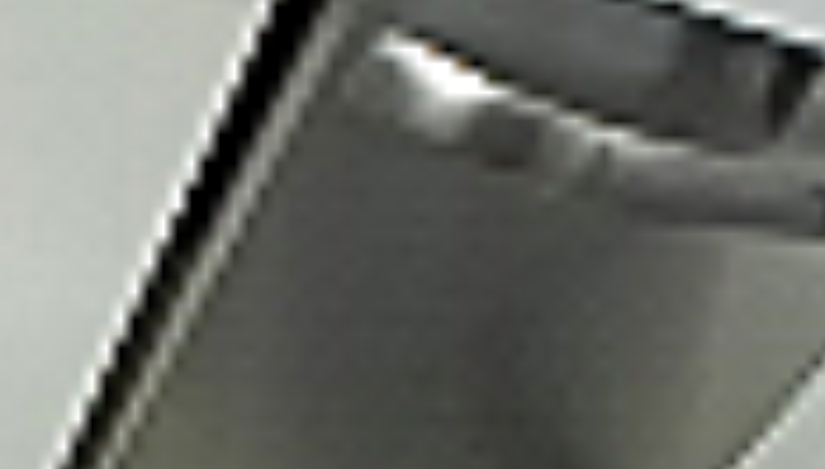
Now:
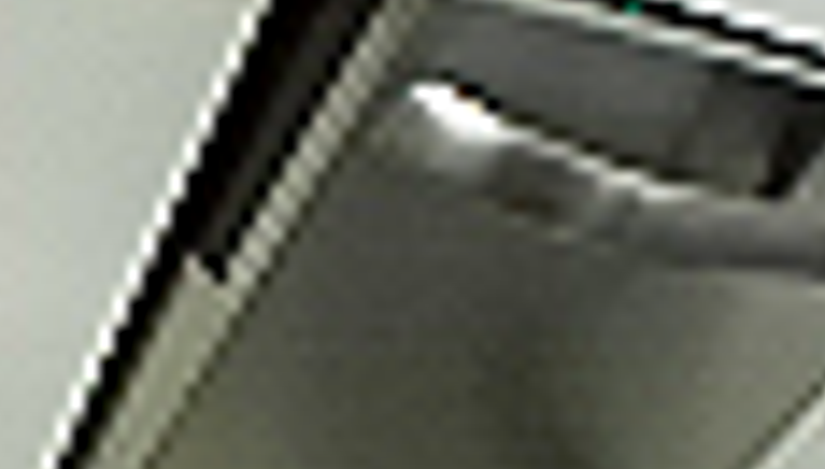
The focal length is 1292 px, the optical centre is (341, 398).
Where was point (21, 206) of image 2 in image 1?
[23, 206]
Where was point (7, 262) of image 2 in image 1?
[9, 263]
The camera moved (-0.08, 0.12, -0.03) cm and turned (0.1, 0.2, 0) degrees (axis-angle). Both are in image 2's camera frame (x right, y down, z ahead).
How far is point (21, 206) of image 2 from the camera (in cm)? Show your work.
Same point in image 1: (23, 206)
Lens distortion: small
Without the rotation = (23, 206) rotated by (-0.1, -0.2, 0) degrees = (18, 208)
Parallax in x = 18 − 21 = -3 px, too small to triangulate
Depth by eye ≈ 44.4 cm
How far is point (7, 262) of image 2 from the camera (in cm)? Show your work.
Same point in image 1: (9, 263)
Lens distortion: small
Without the rotation = (9, 263) rotated by (-0.1, -0.2, 0) degrees = (4, 265)
Parallax in x = 4 − 7 = -3 px, too small to triangulate
Depth by eye ≈ 45.8 cm
